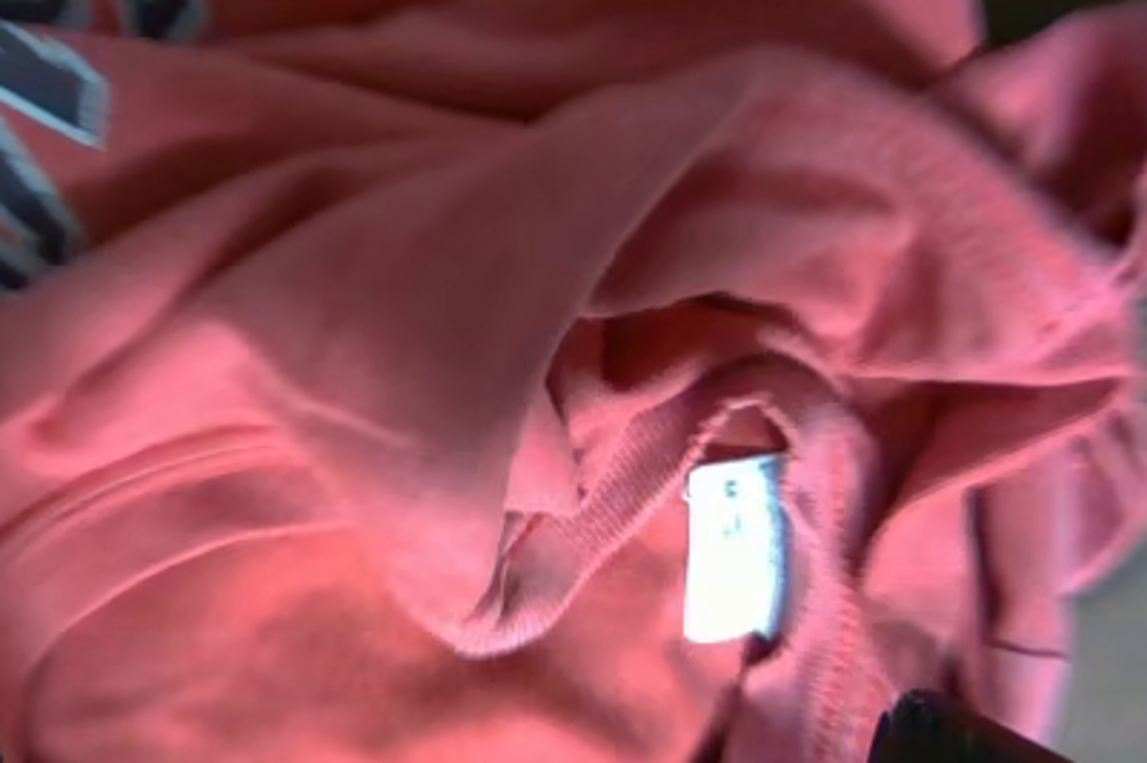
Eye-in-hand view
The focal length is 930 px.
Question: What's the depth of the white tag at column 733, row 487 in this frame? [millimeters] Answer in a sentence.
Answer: The range from the camera to the white tag at column 733, row 487 is 152 mm.

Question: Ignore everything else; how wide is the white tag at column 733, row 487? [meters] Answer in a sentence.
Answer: The width across the white tag at column 733, row 487 works out to 0.016 m.

